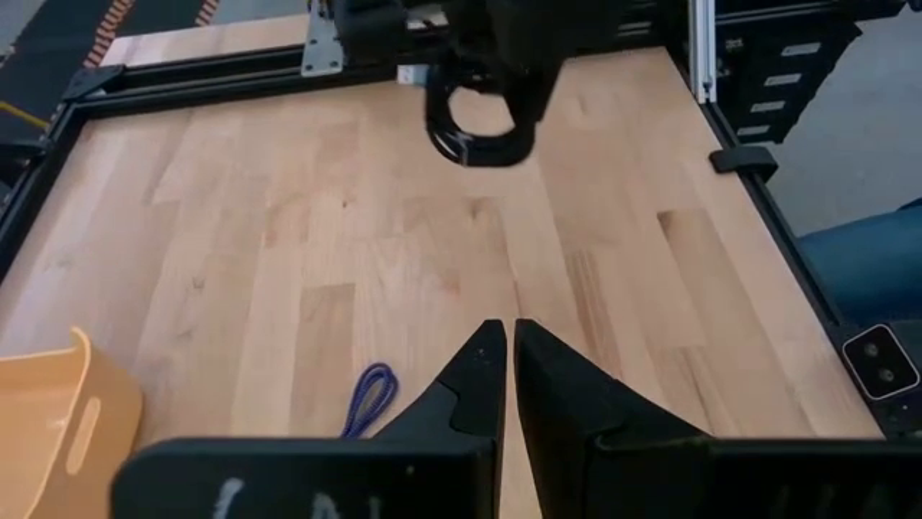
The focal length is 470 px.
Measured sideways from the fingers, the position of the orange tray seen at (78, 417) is 25 centimeters to the left.
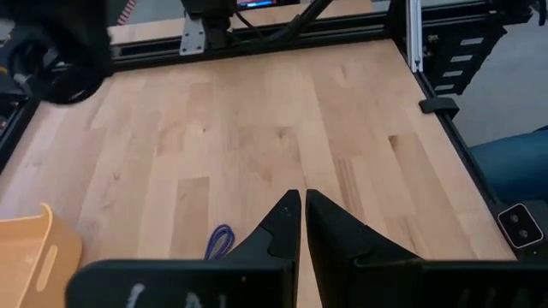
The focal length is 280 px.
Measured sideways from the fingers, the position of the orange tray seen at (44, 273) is 26 centimeters to the left.
